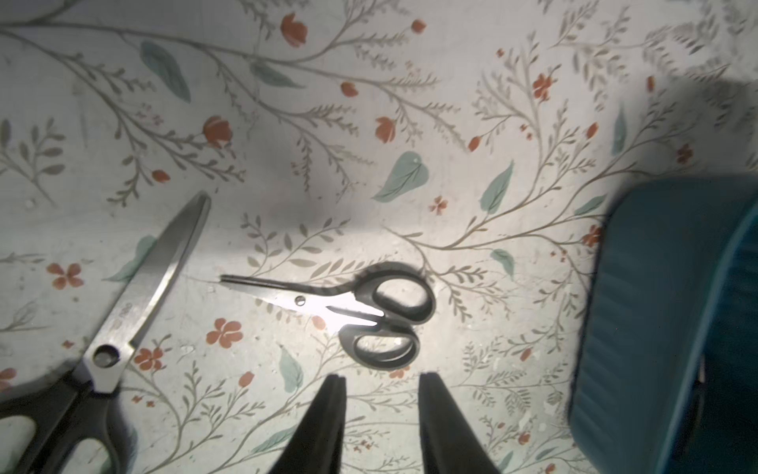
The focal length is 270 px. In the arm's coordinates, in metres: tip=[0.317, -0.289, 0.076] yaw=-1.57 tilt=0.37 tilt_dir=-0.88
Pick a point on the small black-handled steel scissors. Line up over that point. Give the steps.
Small black-handled steel scissors: pixel (348, 311)
Where the gripper would land: (348, 307)
Error right in the picture: about 0.000 m
Error up in the picture: about -0.003 m
Picture right, in the arm's axes = (cos(yaw), sin(yaw)) = (cos(-1.57), sin(-1.57)) = (0.001, -1.000)
Picture up, in the arm's axes = (-sin(yaw), cos(yaw)) = (1.000, 0.001)
Move = error right * picture right + error up * picture up = 0.000 * (0.001, -1.000) + (-0.003) * (1.000, 0.001) = (-0.003, 0.000) m
New position = tip + move = (0.317, -0.289) + (-0.003, 0.000) = (0.314, -0.289) m
Length of the move = sqrt((-0.003)^2 + 0.000^2) = 0.003 m
Already lined up (within 0.02 m)? 0.003 < 0.02, so yes
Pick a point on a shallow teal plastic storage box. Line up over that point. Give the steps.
Shallow teal plastic storage box: pixel (656, 307)
Where the gripper would land: (348, 307)
Error right in the picture: about 0.171 m
Error up in the picture: about -0.003 m
Picture right, in the arm's axes = (cos(yaw), sin(yaw)) = (cos(-1.57), sin(-1.57)) = (0.001, -1.000)
Picture up, in the arm's axes = (-sin(yaw), cos(yaw)) = (1.000, 0.001)
Move = error right * picture right + error up * picture up = 0.171 * (0.001, -1.000) + (-0.003) * (1.000, 0.001) = (-0.003, -0.171) m
New position = tip + move = (0.317, -0.289) + (-0.003, -0.171) = (0.314, -0.460) m
Length of the move = sqrt((-0.003)^2 + (-0.171)^2) = 0.171 m
Already lined up (within 0.02 m)? 0.171 >= 0.02, so no
